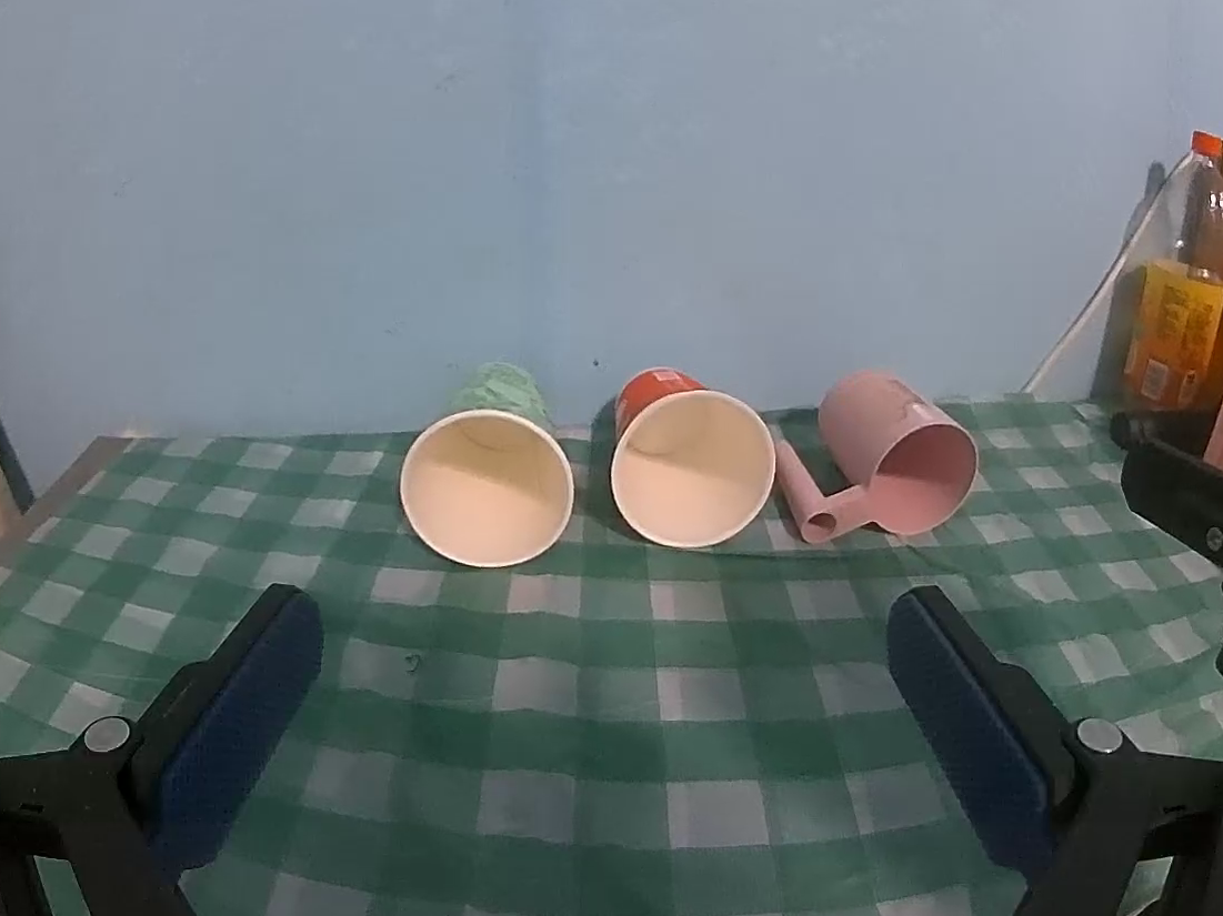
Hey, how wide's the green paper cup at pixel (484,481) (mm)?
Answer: Approximately 86mm.
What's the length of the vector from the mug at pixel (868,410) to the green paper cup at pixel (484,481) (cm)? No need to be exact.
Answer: It's about 23cm.
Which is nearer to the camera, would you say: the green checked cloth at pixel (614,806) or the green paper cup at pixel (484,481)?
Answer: The green checked cloth is closer to the camera.
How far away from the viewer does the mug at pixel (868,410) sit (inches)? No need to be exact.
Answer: Close to 15in.
